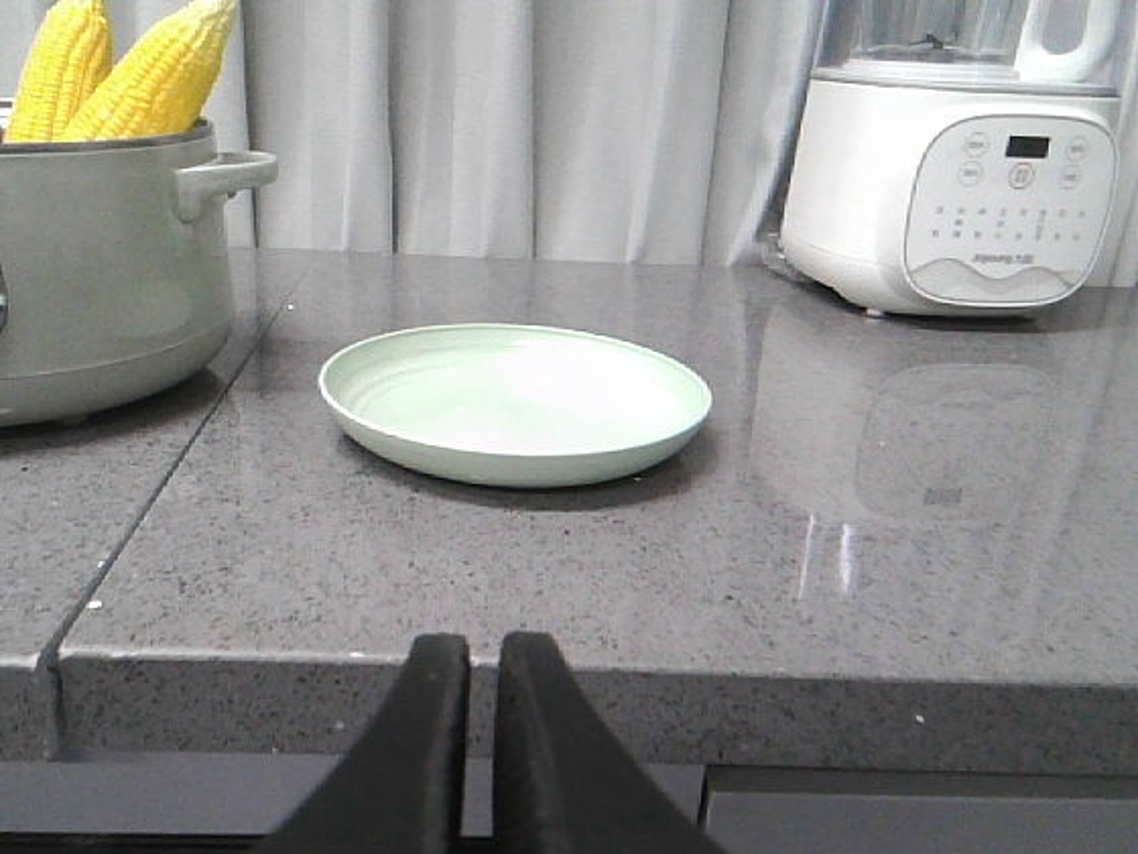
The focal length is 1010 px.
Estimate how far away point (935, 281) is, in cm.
72.5
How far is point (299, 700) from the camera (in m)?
0.337
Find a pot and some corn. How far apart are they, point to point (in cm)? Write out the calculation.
Pot: at (33, 283), depth ≈ 44.0 cm
Corn: at (155, 92), depth ≈ 49.9 cm
Gap in the image plane ≈ 10.9 cm
Depth gap = 49.9 - 44.0 = 5.9 cm
Straight-line distance = √(gap in the image plane² + depth gap²) = √(10.9² + 5.9²) = 12.4 cm
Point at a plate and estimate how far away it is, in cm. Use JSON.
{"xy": [502, 405], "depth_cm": 54.1}
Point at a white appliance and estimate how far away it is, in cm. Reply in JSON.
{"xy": [950, 192], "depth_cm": 69.9}
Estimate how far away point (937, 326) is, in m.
0.756
